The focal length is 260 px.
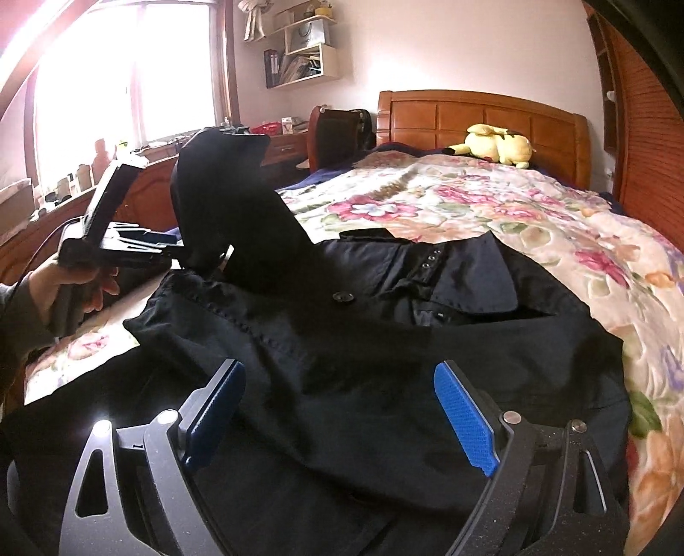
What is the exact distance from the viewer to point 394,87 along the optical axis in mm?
1368

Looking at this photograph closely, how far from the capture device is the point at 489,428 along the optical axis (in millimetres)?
66

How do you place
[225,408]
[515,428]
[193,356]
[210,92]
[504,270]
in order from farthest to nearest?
[210,92]
[504,270]
[193,356]
[225,408]
[515,428]

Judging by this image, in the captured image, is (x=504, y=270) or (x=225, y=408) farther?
(x=504, y=270)

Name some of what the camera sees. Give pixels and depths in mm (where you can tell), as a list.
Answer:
- wardrobe (641,141)
- dark navy jacket (384,342)
- yellow plush toy (500,146): 966 mm
- raised sleeve (231,205)
- floral bedspread (491,201): 502 mm
- chair (337,133)

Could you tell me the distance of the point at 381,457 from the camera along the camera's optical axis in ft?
0.422

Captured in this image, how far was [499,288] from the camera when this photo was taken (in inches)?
9.26

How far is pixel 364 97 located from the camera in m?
1.515

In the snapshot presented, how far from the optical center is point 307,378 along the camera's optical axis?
17.6cm

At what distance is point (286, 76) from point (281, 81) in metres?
0.066

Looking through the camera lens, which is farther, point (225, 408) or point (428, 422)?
point (428, 422)

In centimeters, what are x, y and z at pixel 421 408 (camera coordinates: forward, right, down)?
(15.3, 5.3, 7.6)

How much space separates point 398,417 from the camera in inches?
5.96

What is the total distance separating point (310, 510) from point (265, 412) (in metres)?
0.071

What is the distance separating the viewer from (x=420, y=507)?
101 mm

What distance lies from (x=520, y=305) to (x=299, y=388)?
218mm

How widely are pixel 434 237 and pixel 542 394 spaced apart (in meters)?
0.266

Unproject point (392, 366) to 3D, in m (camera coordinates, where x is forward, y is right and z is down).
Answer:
(0.180, 0.038, 0.054)
